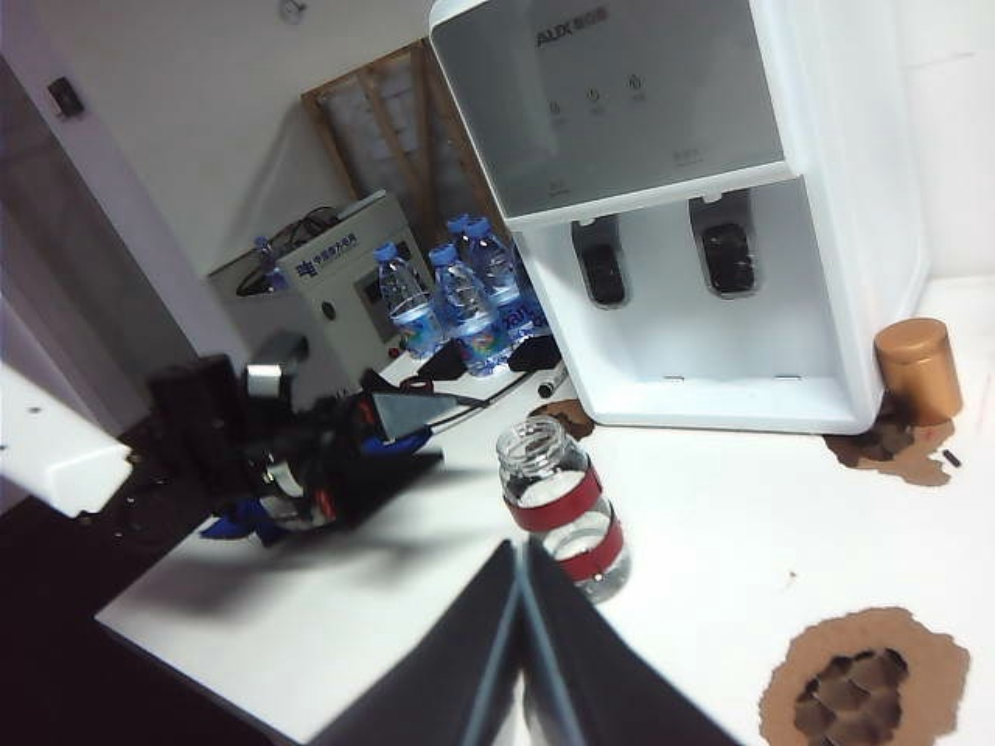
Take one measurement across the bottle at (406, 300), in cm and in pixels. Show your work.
Physical size ≈ 5.9 cm
Edges: (388, 309), (425, 292)
Size in pixels = √((425 - 388)² + (309 - 292)²) = 41 px
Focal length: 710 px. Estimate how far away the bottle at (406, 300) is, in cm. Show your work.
Depth = focal length · physical size / size in pixels = 710 · 5.9 / 41 = 102.2 cm
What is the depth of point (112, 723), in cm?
180.3
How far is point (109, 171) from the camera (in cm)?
228.1
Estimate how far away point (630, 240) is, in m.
0.556
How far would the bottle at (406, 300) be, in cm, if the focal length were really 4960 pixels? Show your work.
Depth = focal length · physical size / size in pixels = 4960 · 5.9 / 41 = 713.8 cm
